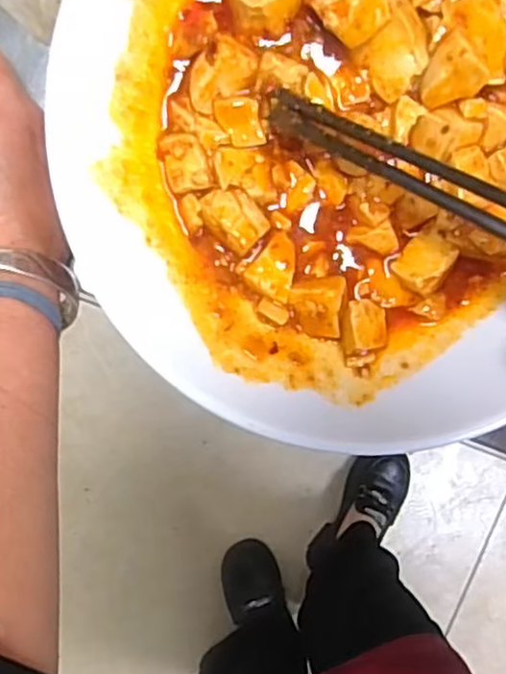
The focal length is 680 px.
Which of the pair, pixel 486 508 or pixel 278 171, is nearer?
pixel 278 171

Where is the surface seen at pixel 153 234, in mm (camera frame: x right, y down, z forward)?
(-35, -34, 244)

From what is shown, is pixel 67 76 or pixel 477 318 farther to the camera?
pixel 477 318

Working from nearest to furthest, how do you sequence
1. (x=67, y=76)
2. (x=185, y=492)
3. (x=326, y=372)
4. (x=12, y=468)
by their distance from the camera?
(x=12, y=468) < (x=67, y=76) < (x=326, y=372) < (x=185, y=492)

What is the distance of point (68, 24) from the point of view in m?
0.22

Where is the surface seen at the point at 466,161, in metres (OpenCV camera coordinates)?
(0.074, -0.059, 0.250)

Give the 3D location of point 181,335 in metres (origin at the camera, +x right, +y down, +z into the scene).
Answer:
(-0.025, 0.001, 0.237)

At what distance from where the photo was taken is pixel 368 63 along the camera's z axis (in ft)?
0.81

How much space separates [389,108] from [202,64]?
66mm

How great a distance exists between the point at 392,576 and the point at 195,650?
1.218 ft

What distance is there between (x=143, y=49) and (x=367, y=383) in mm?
138

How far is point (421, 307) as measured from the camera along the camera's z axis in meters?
0.26

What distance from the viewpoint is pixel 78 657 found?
1047mm

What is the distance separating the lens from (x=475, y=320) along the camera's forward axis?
0.849 feet

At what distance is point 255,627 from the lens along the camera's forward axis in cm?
97.0

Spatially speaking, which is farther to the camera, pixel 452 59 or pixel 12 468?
pixel 452 59

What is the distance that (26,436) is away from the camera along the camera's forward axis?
0.693 feet

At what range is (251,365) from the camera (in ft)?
0.80

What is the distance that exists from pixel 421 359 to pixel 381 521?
31.21 inches

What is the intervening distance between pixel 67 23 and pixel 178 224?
7.0 cm

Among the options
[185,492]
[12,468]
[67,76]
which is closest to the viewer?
[12,468]

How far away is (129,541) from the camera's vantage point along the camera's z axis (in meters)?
1.04

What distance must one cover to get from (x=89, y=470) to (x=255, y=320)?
2.795 feet
